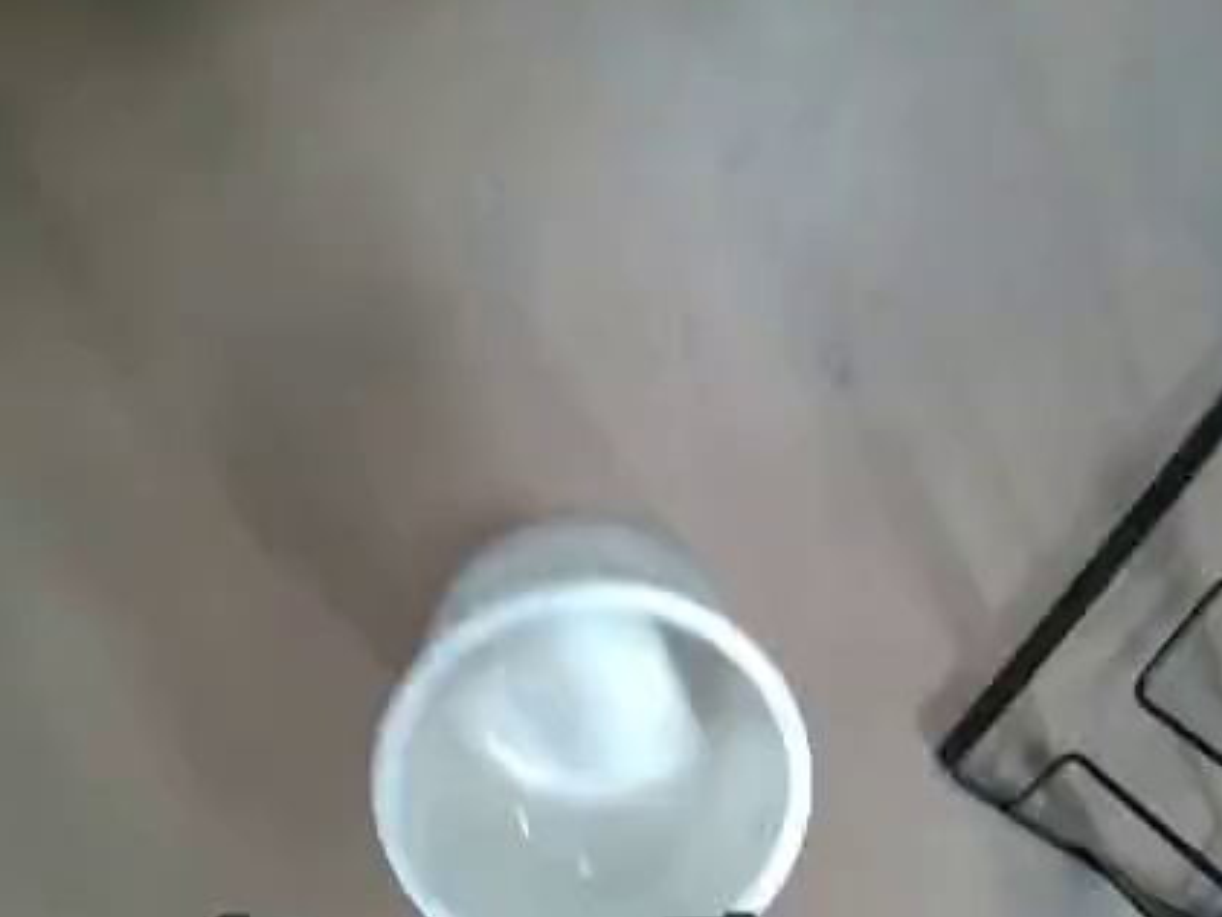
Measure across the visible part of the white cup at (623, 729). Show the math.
Physical span ~ 9.3 cm
Edges: (412, 903), (742, 632)
Span in the image = sqrt((742 - 412)**2 + (903 - 632)**2) = 427 px
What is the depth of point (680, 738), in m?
0.316
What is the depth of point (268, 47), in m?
0.276
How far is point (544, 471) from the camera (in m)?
0.307
